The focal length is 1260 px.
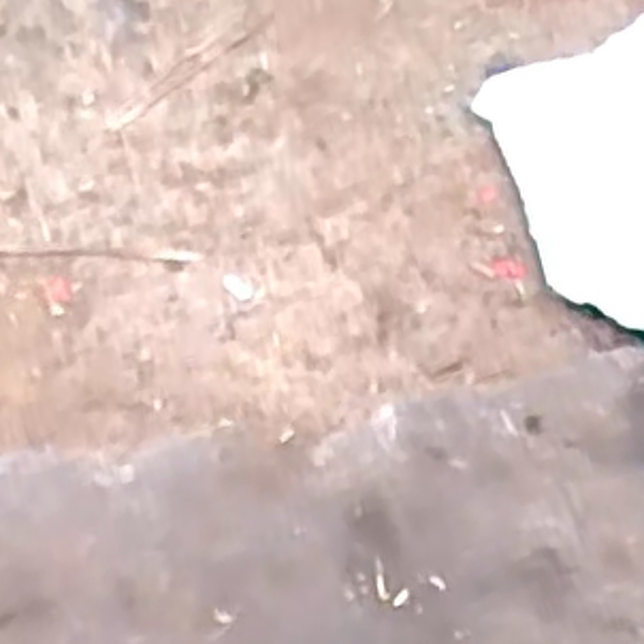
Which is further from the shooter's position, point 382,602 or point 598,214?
point 598,214

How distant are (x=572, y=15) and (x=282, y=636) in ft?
1.742

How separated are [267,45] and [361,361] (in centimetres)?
27.8

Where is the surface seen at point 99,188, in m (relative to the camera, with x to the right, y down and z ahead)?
(-0.153, -0.091, 0.860)

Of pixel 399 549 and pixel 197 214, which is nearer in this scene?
pixel 399 549

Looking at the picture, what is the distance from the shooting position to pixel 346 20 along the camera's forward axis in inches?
36.59

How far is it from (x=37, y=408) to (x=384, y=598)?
0.957ft

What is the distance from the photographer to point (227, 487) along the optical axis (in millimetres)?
621

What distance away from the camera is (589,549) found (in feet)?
1.978

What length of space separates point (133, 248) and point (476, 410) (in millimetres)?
299

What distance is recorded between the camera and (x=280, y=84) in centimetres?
90.3

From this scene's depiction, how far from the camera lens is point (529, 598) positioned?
59.3cm

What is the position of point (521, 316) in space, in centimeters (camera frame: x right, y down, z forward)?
(12.5, -0.4, 79.3)

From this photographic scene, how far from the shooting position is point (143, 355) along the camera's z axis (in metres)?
0.793

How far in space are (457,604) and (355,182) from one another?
34.1 centimetres

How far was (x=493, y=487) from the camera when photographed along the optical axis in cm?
61.6

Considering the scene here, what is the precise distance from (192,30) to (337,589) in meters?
0.496

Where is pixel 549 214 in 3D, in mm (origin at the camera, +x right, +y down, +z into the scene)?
(148, -70, 818)

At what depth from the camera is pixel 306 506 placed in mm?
617

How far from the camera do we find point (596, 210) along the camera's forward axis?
81.0 centimetres

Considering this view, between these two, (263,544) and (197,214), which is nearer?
(263,544)
